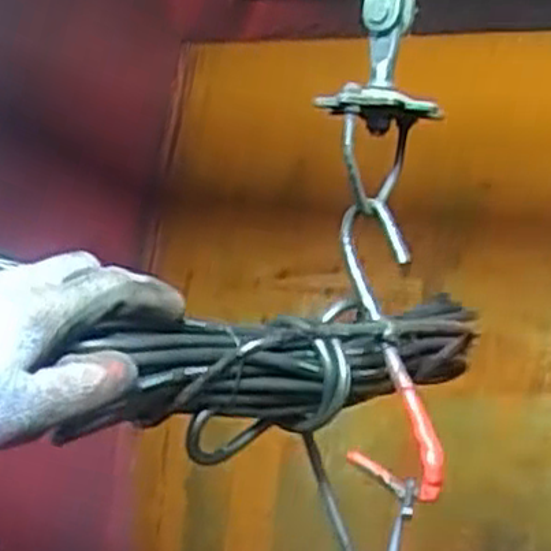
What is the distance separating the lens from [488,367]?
4.282 ft

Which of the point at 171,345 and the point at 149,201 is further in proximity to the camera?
the point at 149,201

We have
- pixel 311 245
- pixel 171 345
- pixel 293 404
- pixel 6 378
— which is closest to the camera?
pixel 6 378

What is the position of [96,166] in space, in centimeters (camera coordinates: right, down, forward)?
(-29.2, -18.0, 159.4)

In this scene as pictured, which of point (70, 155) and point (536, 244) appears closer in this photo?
point (536, 244)

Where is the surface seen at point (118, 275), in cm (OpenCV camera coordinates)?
(-8.1, 0.0, 50.5)

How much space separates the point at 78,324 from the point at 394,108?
21.8 cm

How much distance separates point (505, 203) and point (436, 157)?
116 mm

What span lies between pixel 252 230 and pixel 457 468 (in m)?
0.495

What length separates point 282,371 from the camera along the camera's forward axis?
22.94 inches

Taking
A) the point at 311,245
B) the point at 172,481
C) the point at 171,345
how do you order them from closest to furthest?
the point at 171,345
the point at 311,245
the point at 172,481

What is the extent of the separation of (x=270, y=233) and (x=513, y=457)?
513mm

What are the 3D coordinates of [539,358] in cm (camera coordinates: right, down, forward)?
(34.9, 11.1, 126.2)

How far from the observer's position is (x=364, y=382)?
2.057 ft

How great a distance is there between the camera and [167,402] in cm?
54.8

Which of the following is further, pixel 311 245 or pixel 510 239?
pixel 311 245

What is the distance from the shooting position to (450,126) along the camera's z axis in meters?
1.295

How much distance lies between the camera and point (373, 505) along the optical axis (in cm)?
141.4

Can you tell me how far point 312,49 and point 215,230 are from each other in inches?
13.09

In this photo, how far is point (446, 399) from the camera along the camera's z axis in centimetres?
134.5

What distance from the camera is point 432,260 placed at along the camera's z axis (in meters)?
1.336

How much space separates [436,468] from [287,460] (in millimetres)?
976

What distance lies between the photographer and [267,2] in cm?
171.2
